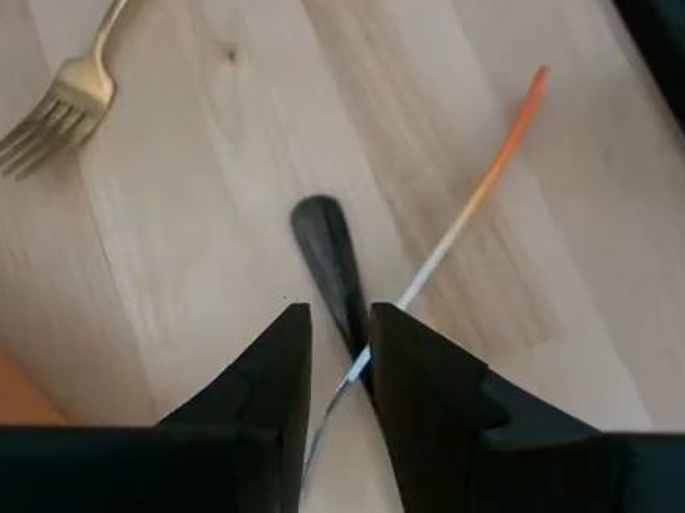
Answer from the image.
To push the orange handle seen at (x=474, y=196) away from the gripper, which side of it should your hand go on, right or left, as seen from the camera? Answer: left
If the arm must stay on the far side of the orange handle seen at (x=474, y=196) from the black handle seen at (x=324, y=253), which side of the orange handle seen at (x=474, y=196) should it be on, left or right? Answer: right
